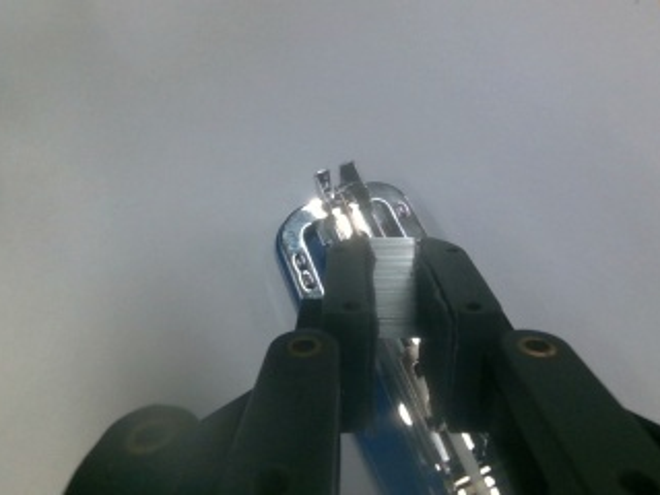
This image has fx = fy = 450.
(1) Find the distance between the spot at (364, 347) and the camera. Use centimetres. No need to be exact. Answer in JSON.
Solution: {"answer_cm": 8}
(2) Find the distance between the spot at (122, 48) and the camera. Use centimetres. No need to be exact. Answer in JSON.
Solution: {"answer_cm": 24}
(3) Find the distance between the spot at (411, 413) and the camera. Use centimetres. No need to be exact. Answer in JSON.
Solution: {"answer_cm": 13}
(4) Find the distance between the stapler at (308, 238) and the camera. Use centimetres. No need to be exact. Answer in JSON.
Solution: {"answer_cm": 17}
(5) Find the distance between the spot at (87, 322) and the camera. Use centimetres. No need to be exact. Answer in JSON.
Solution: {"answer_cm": 18}
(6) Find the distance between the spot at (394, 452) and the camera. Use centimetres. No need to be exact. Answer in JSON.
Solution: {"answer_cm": 14}
